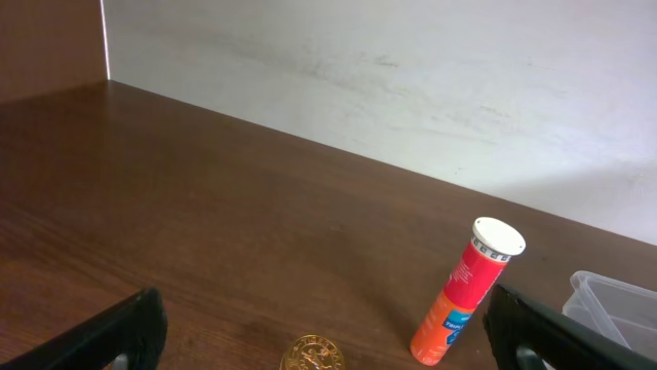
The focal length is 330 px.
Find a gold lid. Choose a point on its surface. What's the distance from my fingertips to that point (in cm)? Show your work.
Where the fingertips would meet: pixel (326, 303), depth ≈ 9.5 cm
Gold lid: pixel (313, 354), depth ≈ 26.1 cm
Ahead = object depth - fingertip depth = 26.1 - 9.5 = 16.6 cm
Right of the fingertips ≈ -1.2 cm
Down from the fingertips ≈ 9.9 cm
Distance = √(ahead² + right² + down²) = √(16.6² + (-1.2)² + 9.9²) = 19.4 cm
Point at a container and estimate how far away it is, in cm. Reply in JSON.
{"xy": [606, 315], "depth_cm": 23.4}
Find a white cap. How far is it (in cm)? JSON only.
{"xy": [496, 234], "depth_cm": 21.4}
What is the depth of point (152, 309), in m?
0.088
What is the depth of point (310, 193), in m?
0.475
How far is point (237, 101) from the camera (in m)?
0.633
